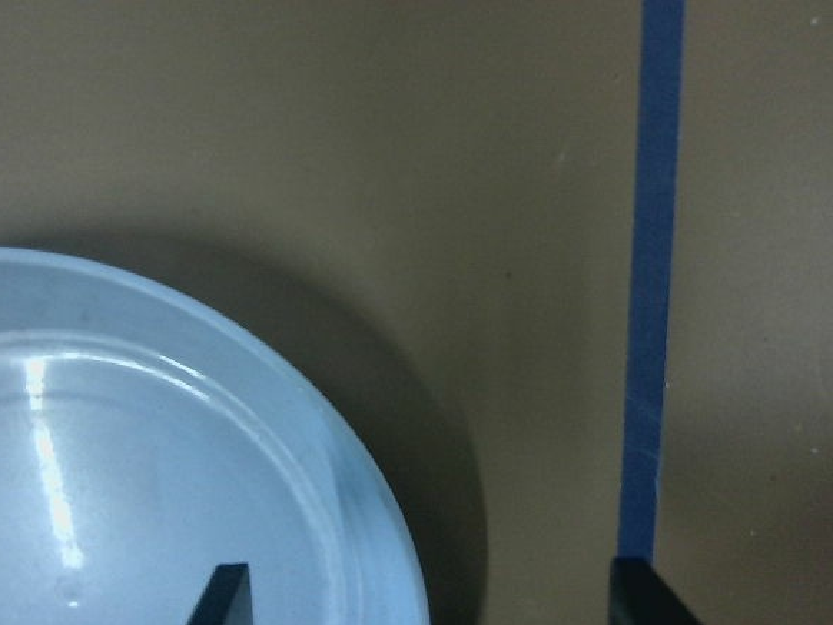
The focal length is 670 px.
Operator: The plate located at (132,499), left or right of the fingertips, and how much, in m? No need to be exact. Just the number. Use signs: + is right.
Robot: -0.08
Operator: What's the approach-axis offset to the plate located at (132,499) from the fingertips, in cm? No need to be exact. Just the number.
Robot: 2
